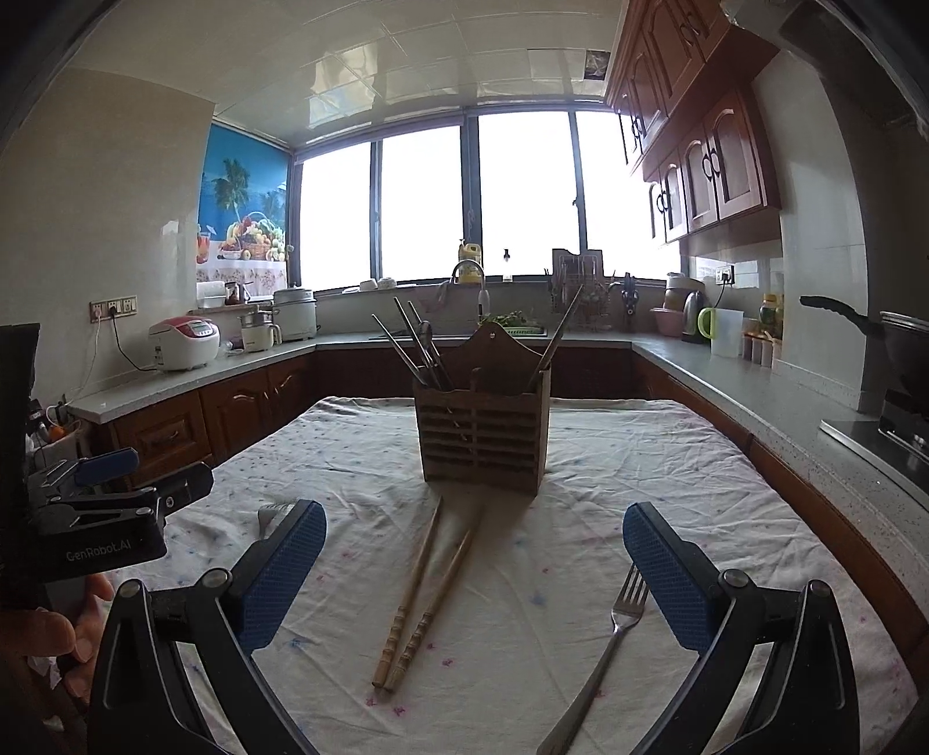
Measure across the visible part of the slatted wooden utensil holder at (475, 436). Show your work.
Real size ≈ 19.1 cm
Edge pixels: (475, 483), (487, 325)
Size in pixels = √((487 - 475)² + (483 - 325)²) = 158 px
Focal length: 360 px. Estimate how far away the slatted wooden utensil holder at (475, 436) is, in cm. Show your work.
Depth = focal length · real size / size in pixels = 360 · 19.1 / 158 = 43.5 cm
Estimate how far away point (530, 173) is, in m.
1.882
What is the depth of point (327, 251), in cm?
225.6
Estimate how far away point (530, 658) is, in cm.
18.5
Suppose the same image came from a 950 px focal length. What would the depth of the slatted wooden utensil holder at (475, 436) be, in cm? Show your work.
Depth = focal length · real size / size in pixels = 950 · 19.1 / 158 = 114.8 cm
